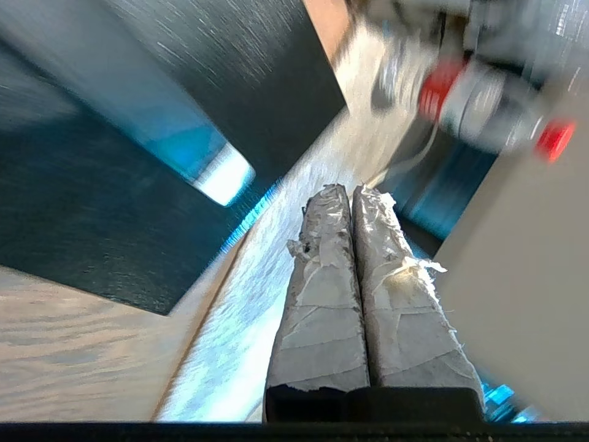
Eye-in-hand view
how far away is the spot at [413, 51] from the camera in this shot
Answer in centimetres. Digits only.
42.1
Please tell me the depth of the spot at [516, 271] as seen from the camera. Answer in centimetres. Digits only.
47.9
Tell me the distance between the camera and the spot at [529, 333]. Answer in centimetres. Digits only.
47.7
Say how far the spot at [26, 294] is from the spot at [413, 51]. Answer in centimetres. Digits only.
42.8
